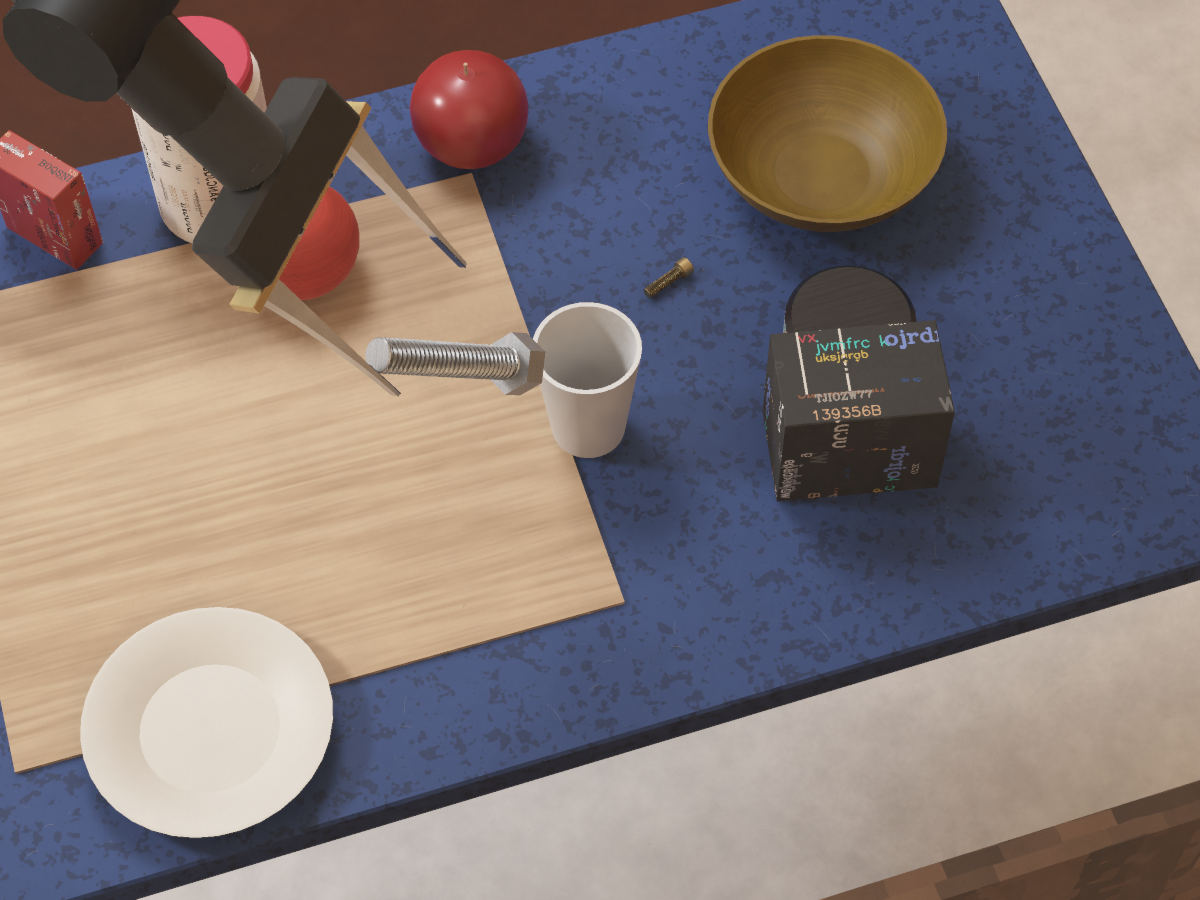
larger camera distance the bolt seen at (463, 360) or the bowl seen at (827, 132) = the bowl
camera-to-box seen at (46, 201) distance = 155 centimetres
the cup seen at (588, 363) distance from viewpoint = 152 centimetres
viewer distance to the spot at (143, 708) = 143 centimetres
